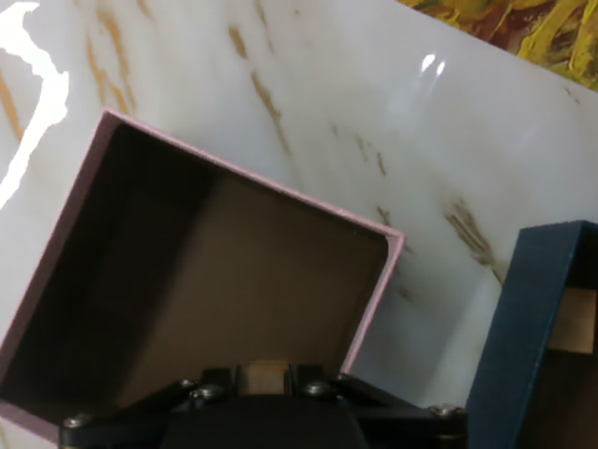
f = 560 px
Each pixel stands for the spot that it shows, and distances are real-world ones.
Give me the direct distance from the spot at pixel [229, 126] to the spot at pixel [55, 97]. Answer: 104 mm
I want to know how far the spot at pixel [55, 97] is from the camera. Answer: 322 mm
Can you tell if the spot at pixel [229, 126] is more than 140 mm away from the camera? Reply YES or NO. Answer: YES
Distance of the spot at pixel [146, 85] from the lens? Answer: 321 mm
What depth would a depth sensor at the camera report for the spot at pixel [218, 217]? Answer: 313 mm
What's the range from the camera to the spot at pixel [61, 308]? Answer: 304 mm
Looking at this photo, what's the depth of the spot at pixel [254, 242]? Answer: 312 mm
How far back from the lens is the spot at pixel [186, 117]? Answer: 320 mm
